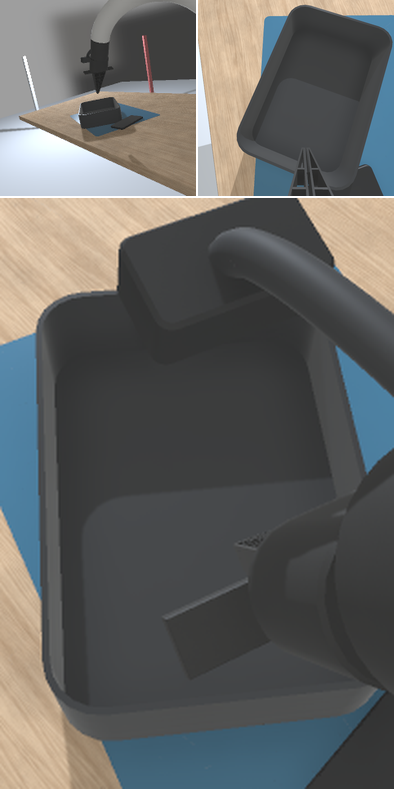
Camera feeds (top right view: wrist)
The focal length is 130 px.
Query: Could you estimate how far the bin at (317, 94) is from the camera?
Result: 292 mm
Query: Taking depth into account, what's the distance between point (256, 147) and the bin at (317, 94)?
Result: 163 mm
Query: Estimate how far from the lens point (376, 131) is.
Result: 278 mm
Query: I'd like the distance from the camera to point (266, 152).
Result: 247 mm
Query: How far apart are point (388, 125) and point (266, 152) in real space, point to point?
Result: 254 mm
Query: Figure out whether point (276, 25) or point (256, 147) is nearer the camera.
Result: Point (256, 147)
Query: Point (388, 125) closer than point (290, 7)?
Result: Yep
